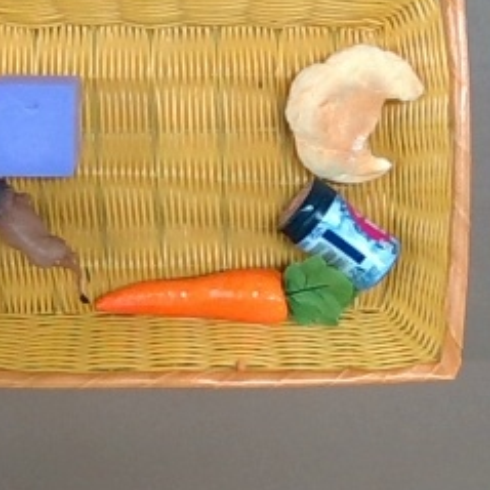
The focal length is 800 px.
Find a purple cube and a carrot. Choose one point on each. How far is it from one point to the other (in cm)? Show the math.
Purple cube: pixel (33, 113), depth: about 52.3 cm
Carrot: pixel (238, 294), depth: about 56.9 cm
Gap across the image: about 18.5 cm
Depth gap = 56.9 - 52.3 = 4.6 cm
Distance = sqrt(gap across the image^2 + depth gap^2) = sqrt(18.5^2 + 4.6^2) = 19.1 cm
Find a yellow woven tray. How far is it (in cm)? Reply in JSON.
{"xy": [187, 52], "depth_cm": 56.5}
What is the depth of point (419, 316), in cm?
56.3
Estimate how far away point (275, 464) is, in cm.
62.6
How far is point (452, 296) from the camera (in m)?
0.54
